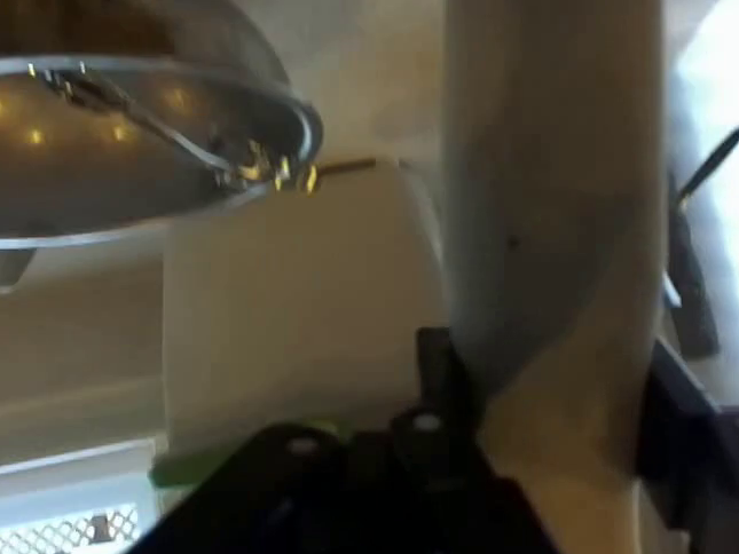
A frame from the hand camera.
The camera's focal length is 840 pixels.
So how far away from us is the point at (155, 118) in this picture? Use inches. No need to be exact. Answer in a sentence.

Relative to the camera, the point at (155, 118) sits at a depth of 14 inches.

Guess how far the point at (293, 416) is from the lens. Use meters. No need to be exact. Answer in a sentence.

The range from the camera to the point at (293, 416) is 0.58 meters.

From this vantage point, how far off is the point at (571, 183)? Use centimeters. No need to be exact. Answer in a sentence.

The point at (571, 183) sits 13 centimeters from the camera.

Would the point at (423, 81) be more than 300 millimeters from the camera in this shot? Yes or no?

yes

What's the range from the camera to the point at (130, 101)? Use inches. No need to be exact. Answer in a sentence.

Measured from the camera, the point at (130, 101) is 14 inches away.

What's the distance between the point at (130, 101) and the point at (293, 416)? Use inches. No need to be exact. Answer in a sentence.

The 3D distance between the point at (130, 101) and the point at (293, 416) comes to 12 inches.

